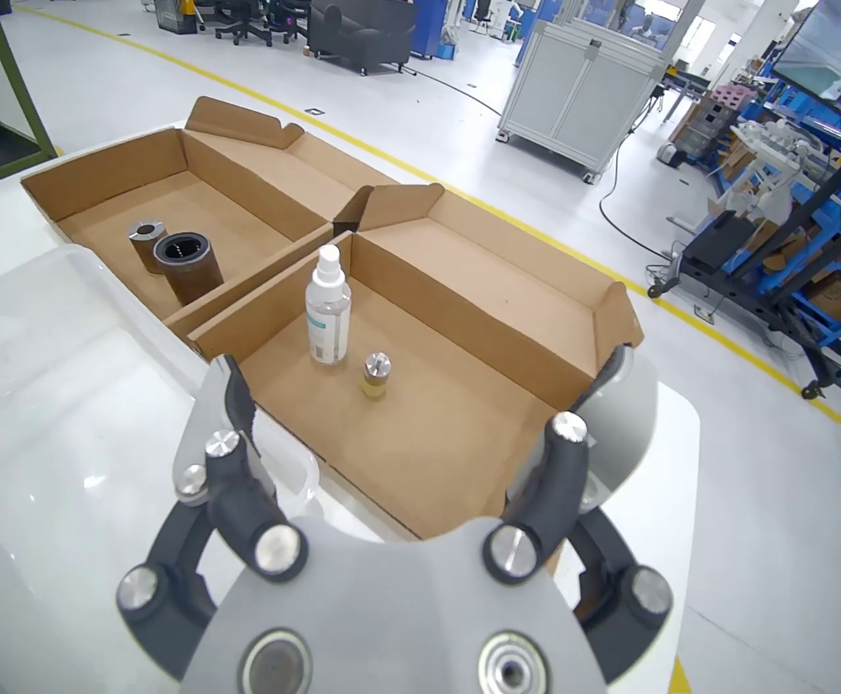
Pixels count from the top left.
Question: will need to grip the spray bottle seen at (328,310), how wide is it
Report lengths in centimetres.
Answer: I'd say 3.8 cm.

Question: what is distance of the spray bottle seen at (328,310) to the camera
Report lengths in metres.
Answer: The spray bottle seen at (328,310) sits about 0.268 m away.

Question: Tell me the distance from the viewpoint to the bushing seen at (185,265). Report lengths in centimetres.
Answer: Roughly 29.7 cm from the viewpoint.

